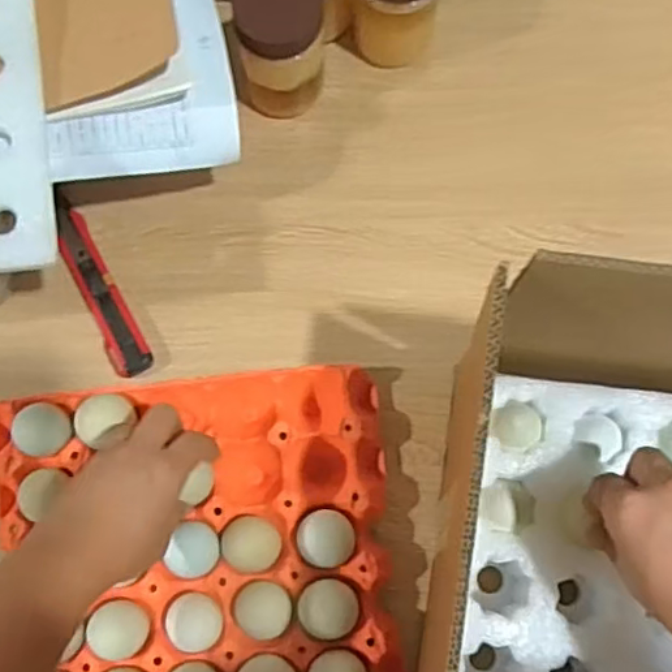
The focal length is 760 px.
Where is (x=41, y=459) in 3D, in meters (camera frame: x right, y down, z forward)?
(-0.209, 0.087, 0.514)

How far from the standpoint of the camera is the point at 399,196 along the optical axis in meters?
0.616

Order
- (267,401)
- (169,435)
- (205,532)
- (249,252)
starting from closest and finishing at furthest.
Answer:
(169,435) → (205,532) → (267,401) → (249,252)

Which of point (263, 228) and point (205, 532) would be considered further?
point (263, 228)

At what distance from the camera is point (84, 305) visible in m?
0.597

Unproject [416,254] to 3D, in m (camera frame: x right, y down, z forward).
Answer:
(0.060, -0.060, 0.600)

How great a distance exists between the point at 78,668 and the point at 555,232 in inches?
18.42

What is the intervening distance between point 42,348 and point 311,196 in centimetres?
24.5

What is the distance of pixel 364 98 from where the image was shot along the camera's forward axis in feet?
2.097

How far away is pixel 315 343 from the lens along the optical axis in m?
0.586

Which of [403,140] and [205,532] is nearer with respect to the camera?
[205,532]

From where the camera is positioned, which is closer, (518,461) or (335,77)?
(518,461)

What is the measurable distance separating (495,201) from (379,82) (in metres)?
0.136

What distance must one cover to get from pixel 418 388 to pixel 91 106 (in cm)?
29.8

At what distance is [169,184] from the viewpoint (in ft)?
2.027

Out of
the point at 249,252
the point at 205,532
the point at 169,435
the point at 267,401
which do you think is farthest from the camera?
the point at 249,252

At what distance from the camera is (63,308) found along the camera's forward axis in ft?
1.945

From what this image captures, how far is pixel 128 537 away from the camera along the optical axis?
39.1 centimetres

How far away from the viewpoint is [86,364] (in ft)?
1.964

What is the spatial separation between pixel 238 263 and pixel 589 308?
25.8cm

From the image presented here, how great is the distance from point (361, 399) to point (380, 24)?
11.07 inches

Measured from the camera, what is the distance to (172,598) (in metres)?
0.495

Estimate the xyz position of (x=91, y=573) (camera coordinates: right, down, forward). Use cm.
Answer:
(-12.7, 12.3, 37.2)
